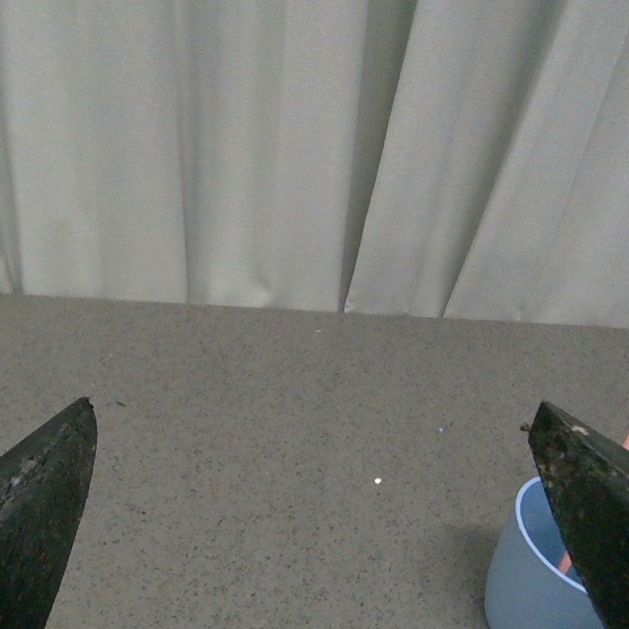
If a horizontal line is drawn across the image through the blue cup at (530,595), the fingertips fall above it.
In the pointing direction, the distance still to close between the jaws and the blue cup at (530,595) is 96 millimeters.
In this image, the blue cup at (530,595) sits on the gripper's right.
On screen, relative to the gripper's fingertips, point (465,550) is lower.
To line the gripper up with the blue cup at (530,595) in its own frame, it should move 141 millimeters to the right and 206 millimeters down.
